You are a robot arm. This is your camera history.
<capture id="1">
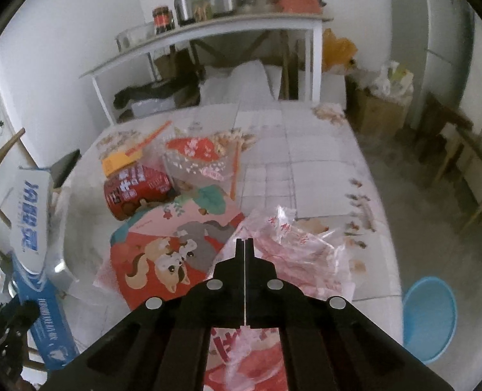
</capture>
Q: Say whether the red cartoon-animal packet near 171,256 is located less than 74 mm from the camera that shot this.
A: no
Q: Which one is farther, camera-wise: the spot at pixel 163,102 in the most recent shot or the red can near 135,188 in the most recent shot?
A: spot at pixel 163,102 in the most recent shot
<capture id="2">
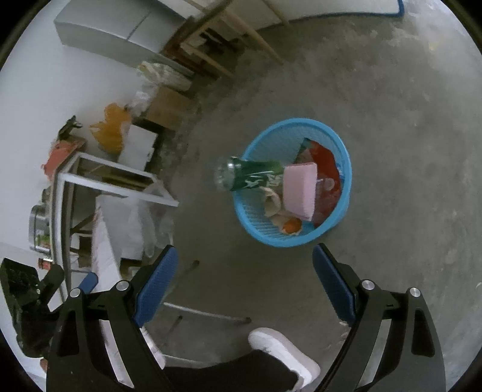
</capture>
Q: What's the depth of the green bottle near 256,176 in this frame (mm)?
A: 370
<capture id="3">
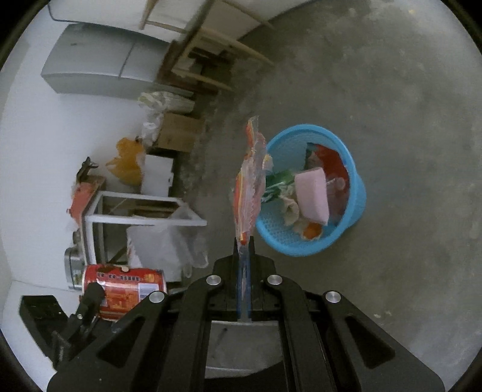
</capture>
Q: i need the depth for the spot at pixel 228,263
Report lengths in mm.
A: 97
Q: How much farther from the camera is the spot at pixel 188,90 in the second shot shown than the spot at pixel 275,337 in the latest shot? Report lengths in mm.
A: 760
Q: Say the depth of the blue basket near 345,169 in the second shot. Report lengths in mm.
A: 265
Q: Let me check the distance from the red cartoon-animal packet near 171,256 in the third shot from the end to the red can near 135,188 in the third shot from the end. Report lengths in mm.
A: 98
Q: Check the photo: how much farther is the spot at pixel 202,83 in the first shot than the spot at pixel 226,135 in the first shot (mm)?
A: 638
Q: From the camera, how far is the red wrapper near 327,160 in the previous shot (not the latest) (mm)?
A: 350
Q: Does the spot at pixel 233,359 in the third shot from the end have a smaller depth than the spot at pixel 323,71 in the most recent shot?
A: yes
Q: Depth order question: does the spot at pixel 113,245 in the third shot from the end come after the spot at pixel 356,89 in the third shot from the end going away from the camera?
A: no
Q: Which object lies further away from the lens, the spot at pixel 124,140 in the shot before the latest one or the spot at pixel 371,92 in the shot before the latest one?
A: spot at pixel 124,140 in the shot before the latest one
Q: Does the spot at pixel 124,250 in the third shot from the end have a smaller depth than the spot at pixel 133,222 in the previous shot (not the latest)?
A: yes
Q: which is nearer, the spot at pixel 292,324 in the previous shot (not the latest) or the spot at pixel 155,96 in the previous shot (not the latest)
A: spot at pixel 292,324 in the previous shot (not the latest)
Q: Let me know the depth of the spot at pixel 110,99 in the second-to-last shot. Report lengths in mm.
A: 1316
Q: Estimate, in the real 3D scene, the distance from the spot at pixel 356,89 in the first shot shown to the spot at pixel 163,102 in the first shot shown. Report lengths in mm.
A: 1281
